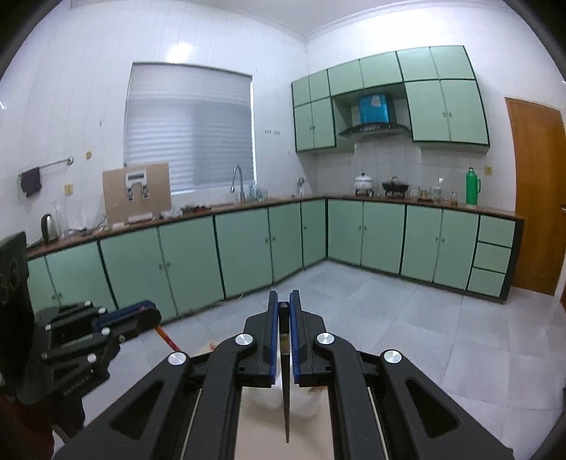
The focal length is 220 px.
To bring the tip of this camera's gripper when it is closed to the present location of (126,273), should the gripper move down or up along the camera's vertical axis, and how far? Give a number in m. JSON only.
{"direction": "down", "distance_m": 0.181}

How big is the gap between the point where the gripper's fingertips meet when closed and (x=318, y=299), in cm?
172.4

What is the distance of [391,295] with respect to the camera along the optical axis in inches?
66.86

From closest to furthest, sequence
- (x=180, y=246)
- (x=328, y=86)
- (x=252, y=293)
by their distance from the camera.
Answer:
(x=180, y=246) → (x=252, y=293) → (x=328, y=86)

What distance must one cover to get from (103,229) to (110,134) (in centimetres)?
87.7

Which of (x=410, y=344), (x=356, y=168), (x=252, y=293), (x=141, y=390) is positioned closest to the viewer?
(x=141, y=390)

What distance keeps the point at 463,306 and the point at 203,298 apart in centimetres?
217.8

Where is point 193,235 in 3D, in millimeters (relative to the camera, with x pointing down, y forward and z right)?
(-38, 1476, -643)

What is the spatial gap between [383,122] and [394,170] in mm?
672

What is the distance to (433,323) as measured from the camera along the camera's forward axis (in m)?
1.215

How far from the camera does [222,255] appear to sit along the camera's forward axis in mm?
1665

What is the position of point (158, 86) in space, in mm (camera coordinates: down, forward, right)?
(-1487, 1435, -1201)

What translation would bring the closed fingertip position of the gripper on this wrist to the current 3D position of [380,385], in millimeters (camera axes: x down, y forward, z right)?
(15, -70, 34)

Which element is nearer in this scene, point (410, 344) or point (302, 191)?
point (410, 344)

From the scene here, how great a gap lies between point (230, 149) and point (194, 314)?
1.663 metres

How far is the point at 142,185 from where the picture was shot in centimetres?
133.0

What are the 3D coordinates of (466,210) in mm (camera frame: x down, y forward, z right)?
(-253, 1332, 1541)

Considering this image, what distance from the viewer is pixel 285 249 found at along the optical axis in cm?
209.5

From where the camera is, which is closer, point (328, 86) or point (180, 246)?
point (180, 246)

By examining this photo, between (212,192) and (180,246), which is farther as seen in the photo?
(212,192)

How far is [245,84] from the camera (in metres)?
2.058

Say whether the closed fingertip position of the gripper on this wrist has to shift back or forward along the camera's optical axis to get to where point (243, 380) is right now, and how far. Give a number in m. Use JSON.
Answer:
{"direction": "back", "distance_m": 0.065}

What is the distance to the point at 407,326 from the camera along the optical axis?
1.266 meters

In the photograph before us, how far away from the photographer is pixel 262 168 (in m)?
2.450

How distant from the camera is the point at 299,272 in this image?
2351 mm

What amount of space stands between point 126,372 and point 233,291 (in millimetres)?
1109

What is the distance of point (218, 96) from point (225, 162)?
0.773 meters
